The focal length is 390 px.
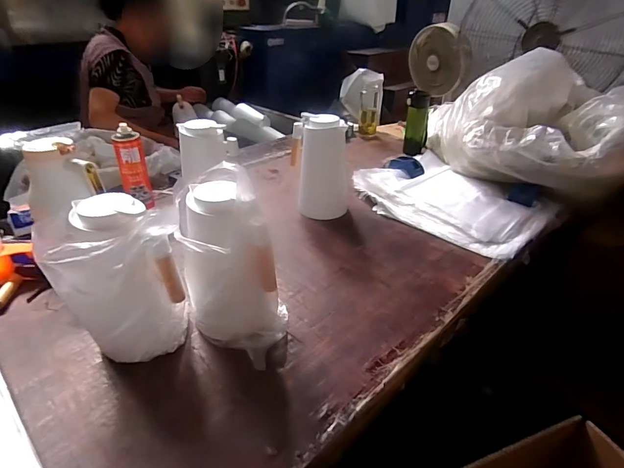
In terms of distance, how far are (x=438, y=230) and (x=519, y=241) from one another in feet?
0.607

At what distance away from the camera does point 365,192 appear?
1.062 meters

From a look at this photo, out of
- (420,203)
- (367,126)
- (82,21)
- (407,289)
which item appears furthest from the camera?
(82,21)

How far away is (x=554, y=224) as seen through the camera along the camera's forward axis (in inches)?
40.41

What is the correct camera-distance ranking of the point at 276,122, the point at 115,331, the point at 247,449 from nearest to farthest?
the point at 247,449, the point at 115,331, the point at 276,122

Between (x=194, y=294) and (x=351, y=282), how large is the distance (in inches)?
12.03

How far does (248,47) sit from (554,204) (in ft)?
6.585

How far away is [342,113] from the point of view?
95.70 inches

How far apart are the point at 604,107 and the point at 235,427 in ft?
4.201

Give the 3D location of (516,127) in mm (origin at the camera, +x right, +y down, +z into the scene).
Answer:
(590, -307, 1124)

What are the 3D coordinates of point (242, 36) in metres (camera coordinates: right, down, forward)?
(-0.443, -1.252, 2.478)

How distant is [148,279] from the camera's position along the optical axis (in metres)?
0.533

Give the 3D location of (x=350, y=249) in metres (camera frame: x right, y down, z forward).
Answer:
(0.087, 0.035, 0.883)

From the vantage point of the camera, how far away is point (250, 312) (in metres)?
0.616

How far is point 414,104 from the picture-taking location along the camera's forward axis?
1.312 metres

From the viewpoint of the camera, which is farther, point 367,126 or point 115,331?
point 367,126

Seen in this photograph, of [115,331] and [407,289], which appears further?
[407,289]

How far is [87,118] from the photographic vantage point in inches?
52.48

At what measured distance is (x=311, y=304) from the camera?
71.5 cm

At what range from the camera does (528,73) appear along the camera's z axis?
1209 millimetres

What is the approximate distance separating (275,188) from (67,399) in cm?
73.3

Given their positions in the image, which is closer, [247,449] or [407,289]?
[247,449]

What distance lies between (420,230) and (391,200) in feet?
0.398
